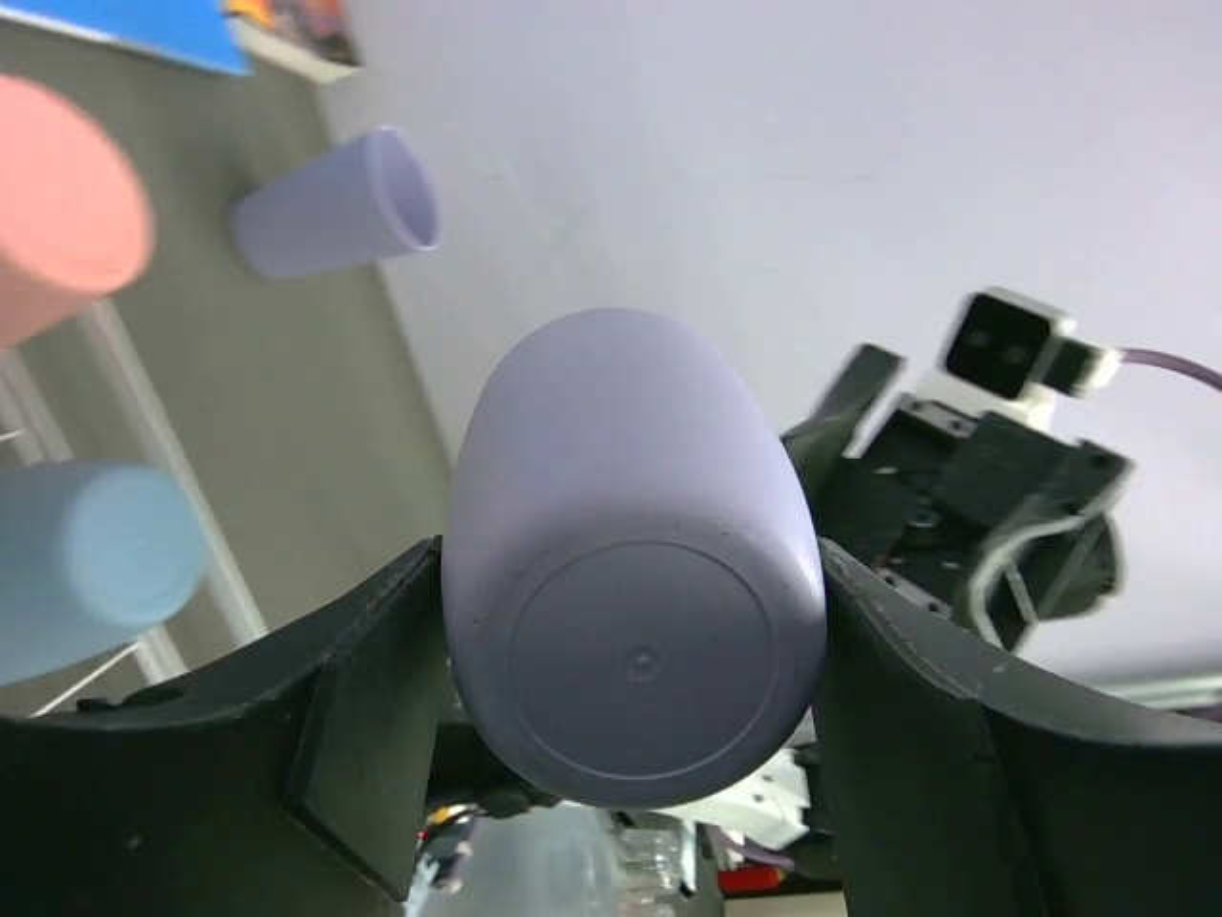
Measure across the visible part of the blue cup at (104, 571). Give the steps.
Physical span ≈ 5.8 cm
Endpoints: (104, 465), (104, 650)
Span in the image = 650 - 465 = 185 px
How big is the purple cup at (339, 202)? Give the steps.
Physical span ≈ 14.4 cm
Endpoints: (231, 225), (431, 183)
Span in the image = √((431 - 231)² + (225 - 183)²) = 204 px
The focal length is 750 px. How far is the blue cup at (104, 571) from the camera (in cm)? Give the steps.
Distance from the camera = focal length · physical span / span in the image = 750 · 5.8 / 185 = 23.5 cm
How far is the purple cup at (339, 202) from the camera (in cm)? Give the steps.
Distance from the camera = focal length · physical span / span in the image = 750 · 14.4 / 204 = 52.9 cm
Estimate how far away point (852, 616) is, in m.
0.103
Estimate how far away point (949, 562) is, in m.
0.312
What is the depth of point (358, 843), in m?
0.090
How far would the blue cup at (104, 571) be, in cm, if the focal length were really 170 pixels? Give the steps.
Distance from the camera = focal length · physical span / span in the image = 170 · 5.8 / 185 = 5.3 cm
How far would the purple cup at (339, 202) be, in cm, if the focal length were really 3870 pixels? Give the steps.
Distance from the camera = focal length · physical span / span in the image = 3870 · 14.4 / 204 = 273.2 cm
